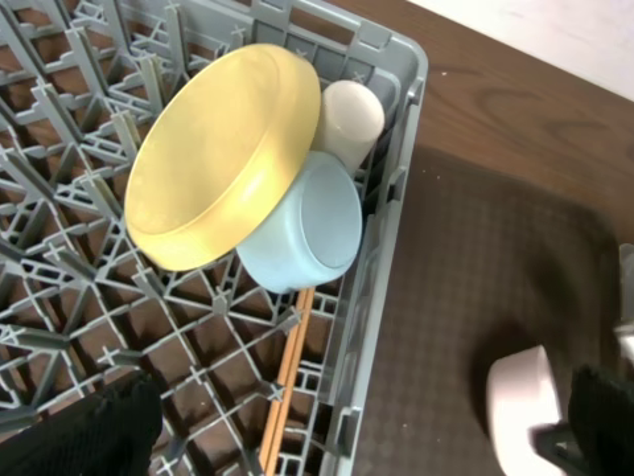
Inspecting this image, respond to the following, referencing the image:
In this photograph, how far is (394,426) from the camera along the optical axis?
381 mm

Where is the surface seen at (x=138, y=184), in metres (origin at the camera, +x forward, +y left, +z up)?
(0.335, 0.133, 0.040)

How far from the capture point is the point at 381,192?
373 mm

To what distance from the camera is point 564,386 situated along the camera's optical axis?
42.6 centimetres

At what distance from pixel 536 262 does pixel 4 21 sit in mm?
531

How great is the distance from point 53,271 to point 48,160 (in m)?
0.097

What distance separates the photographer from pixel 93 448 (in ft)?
0.253

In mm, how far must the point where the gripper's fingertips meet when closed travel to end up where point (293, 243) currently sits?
209

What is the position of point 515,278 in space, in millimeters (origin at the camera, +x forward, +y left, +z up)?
(452, -219, -44)

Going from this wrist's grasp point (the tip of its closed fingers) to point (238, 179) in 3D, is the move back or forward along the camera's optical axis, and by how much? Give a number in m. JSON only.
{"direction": "forward", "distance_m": 0.158}

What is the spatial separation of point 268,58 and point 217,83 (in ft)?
0.174

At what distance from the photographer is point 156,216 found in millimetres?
297

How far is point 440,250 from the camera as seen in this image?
1.448 ft

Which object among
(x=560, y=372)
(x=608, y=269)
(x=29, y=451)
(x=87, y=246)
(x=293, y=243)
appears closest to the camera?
(x=29, y=451)

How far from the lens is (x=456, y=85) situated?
515mm

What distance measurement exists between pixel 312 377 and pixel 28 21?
0.411 metres

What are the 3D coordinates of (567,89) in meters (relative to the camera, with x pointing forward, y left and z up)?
(0.556, -0.345, 0.205)

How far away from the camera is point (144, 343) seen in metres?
0.364

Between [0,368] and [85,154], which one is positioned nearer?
[0,368]

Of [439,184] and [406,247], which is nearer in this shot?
[406,247]

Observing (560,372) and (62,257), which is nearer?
(62,257)

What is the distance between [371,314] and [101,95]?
0.308 m

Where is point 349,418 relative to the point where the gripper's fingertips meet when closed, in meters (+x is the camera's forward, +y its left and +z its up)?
(0.202, -0.014, -0.091)

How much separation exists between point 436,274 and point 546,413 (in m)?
0.165

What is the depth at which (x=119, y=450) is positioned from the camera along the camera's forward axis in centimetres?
8.6

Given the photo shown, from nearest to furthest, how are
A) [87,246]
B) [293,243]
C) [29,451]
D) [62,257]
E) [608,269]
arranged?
[29,451] → [293,243] → [62,257] → [87,246] → [608,269]

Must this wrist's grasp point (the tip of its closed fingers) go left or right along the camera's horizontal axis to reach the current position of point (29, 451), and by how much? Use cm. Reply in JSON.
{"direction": "left", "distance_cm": 4.9}
